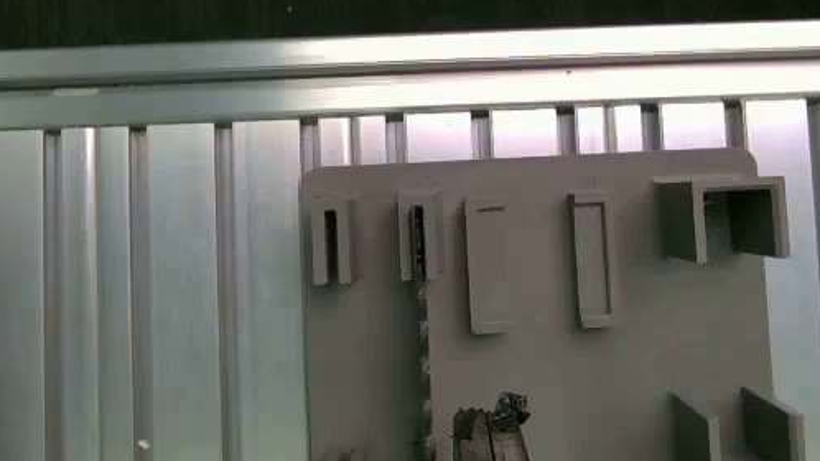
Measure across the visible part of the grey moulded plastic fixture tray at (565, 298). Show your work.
True size ≈ 20.5 cm
Opposite edges: (306, 354), (768, 332)
Size in pixels = √((768 - 306)² + (354 - 332)²) = 463 px
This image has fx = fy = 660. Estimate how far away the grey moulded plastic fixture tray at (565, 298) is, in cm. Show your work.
Distance from the camera = focal length · true size / size in pixels = 660 · 20.5 / 463 = 29.2 cm
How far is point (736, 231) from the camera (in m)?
0.28
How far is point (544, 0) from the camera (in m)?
1.17
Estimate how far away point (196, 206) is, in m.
0.31
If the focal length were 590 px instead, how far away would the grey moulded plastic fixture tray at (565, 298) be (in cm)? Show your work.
Distance from the camera = focal length · true size / size in pixels = 590 · 20.5 / 463 = 26.1 cm
